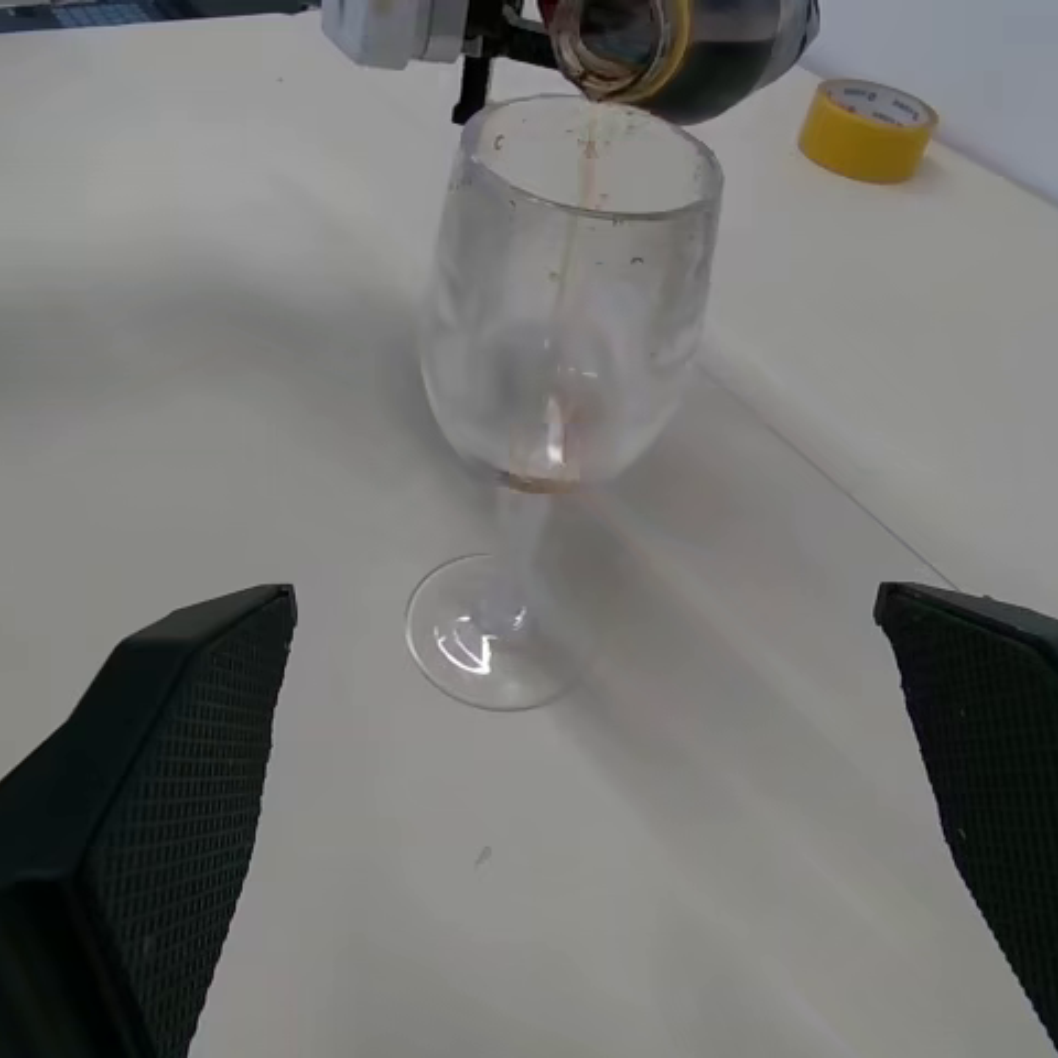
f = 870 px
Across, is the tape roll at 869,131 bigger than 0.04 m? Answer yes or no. yes
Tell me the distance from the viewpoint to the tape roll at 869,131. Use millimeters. Roughly 618 mm.
